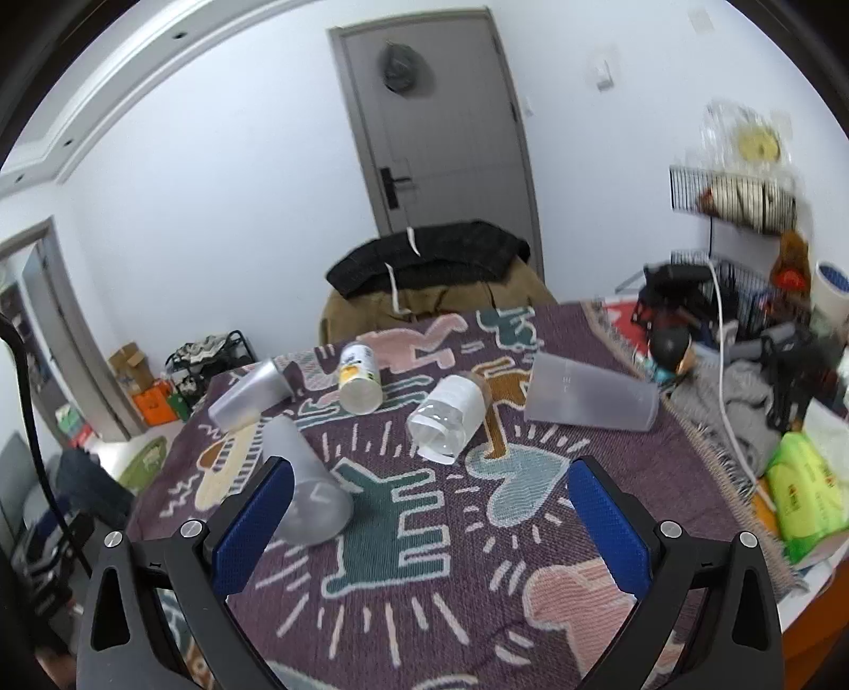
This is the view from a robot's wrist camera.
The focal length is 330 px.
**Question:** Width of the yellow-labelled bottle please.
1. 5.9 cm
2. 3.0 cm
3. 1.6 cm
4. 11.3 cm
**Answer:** 1. 5.9 cm

